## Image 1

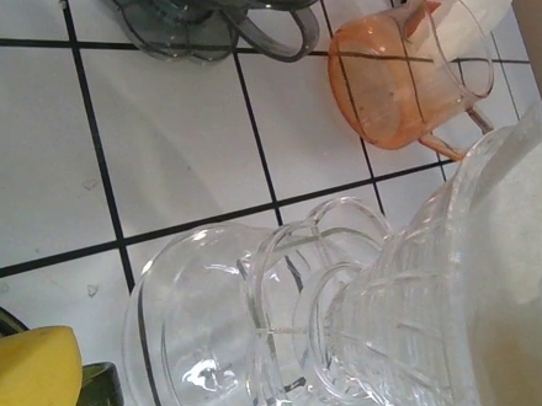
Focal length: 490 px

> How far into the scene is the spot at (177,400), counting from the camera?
23.5 centimetres
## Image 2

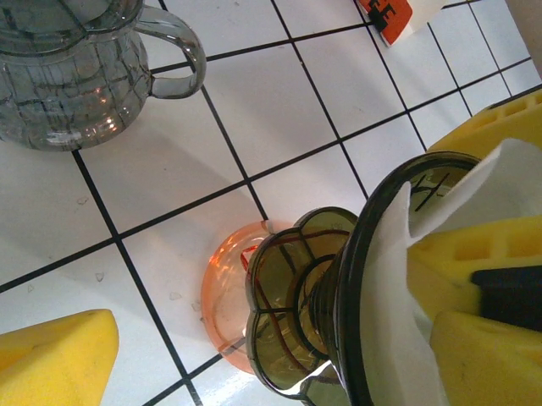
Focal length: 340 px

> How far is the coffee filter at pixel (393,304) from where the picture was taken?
8.2 centimetres
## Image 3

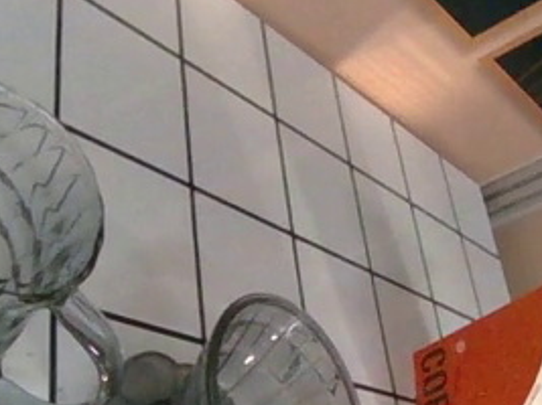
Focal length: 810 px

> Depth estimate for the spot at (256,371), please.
37.6 centimetres
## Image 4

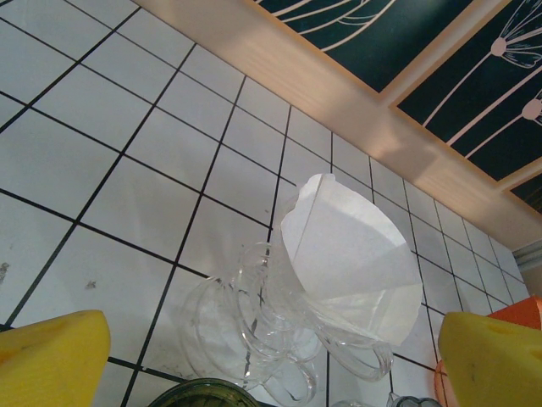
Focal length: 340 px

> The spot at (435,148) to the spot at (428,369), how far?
41.9 centimetres
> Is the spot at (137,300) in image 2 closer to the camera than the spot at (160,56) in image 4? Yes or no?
Yes
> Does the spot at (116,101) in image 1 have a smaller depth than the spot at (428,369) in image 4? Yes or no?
Yes
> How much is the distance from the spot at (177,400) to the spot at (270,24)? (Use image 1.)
23.7 centimetres
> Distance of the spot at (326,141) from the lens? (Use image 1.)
33.8 centimetres
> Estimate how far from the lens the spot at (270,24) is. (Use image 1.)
32.5 centimetres
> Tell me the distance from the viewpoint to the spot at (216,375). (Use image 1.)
25.0 centimetres
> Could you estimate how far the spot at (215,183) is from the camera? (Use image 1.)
27.2 centimetres
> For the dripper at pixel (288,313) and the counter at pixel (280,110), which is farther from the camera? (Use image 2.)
The counter
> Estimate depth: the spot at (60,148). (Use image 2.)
19.1 centimetres
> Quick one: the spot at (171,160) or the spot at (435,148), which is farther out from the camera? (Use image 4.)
The spot at (435,148)
